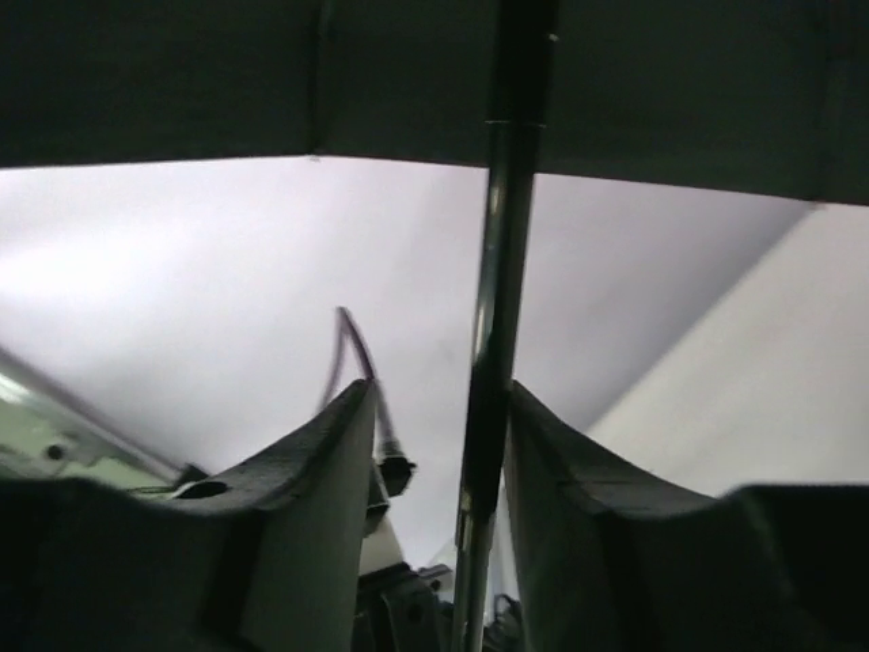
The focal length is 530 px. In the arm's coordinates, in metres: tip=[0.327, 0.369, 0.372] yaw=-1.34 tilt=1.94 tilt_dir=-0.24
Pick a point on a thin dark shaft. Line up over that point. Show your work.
Thin dark shaft: pixel (526, 21)
Going straight down, the gripper lands: below the picture
Gap right in the picture: about 0.081 m
Gap up in the picture: about -0.012 m (measured parallel to the ground, though from here the point appears above the landing spot)
Picture right, in the arm's axes = (cos(yaw), sin(yaw)) = (cos(-1.34), sin(-1.34)) = (0.229, -0.973)
Picture up, in the arm's axes = (-sin(yaw), cos(yaw)) = (0.973, 0.229)
Move = gap right * picture right + gap up * picture up = 0.081 * (0.229, -0.973) + (-0.012) * (0.973, 0.229) = (0.007, -0.082) m
Target = tip + move = (0.327, 0.369) + (0.007, -0.082) = (0.334, 0.287) m
Distance to move = sqrt(0.007^2 + (-0.082)^2) = 0.082 m
Lined up before moving (within 0.02 m)? 0.082 >= 0.02, so no
